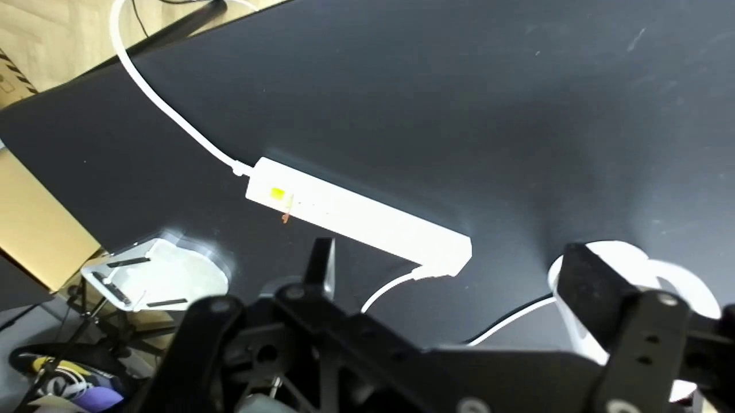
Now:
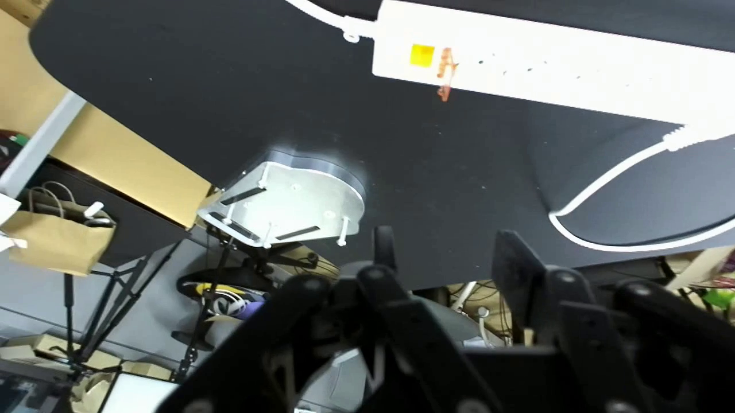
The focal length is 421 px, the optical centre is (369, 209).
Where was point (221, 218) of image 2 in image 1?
[102, 278]
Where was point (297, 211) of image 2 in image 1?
[171, 283]
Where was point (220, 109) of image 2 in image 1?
[133, 194]
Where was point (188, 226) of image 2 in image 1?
[53, 289]
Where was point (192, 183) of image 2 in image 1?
[72, 251]
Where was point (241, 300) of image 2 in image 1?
[83, 383]
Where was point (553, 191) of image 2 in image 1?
[364, 300]
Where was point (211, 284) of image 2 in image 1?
[54, 359]
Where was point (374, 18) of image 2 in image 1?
[253, 166]
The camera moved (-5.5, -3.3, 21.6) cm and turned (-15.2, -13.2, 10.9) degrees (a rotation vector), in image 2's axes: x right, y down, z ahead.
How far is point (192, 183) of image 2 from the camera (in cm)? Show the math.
Same point in image 1: (72, 251)
Lens distortion: small
Corrected for the turn = (72, 251) rotated by (15.2, 13.2, -10.9) degrees = (201, 181)
Disparity in x = 201 - 192 = 9 px, too small to triangulate
Estimated depth ≈ 134.1 cm
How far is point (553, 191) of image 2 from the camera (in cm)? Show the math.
Same point in image 1: (364, 300)
Lens distortion: small
Corrected for the turn = (364, 300) rotated by (15.2, 13.2, -10.9) degrees = (468, 178)
Disparity in x = 468 - 553 = -85 px
Pixels from centre = 468 - 369 = 99 px
Depth = (focal length * move right - pixels from centre * move ahead) / disparity = (421 * (-5.5) - 99 * 21.6) / (-85) = (-2315.5 - 2138.4) / (-85) = -4453.9 / (-85) = 52.4 cm
